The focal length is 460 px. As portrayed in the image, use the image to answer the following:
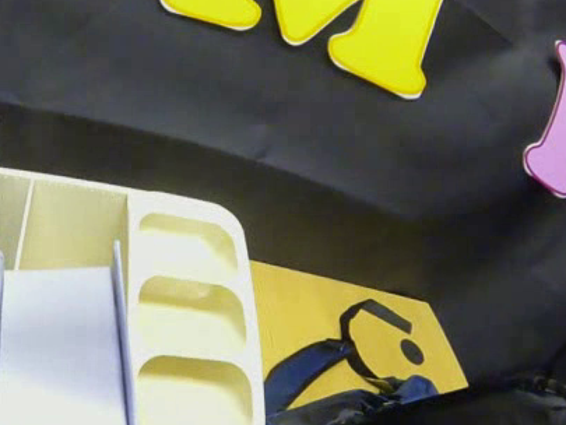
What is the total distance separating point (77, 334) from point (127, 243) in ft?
0.72

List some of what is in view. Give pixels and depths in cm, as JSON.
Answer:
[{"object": "white bookshelf", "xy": [199, 313], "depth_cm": 32.8}]

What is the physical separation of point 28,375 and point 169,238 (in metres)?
0.26

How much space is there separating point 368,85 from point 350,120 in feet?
0.20

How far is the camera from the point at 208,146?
0.54m

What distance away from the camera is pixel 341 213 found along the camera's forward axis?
0.66 metres

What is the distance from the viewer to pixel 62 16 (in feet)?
1.34

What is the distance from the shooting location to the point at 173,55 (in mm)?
476

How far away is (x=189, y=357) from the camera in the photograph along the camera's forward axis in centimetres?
27.6

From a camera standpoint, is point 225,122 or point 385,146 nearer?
point 225,122

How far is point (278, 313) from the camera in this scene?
1.962 ft

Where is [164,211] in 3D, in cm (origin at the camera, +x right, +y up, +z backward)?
(-9.8, 0.1, -36.0)

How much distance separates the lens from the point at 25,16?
391mm

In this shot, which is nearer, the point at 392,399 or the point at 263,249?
the point at 392,399

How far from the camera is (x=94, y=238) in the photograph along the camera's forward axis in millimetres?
365

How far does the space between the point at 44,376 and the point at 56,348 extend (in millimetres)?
11

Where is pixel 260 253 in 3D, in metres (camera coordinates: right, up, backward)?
(-0.034, -0.069, -0.669)

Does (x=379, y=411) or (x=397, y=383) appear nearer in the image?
(x=379, y=411)
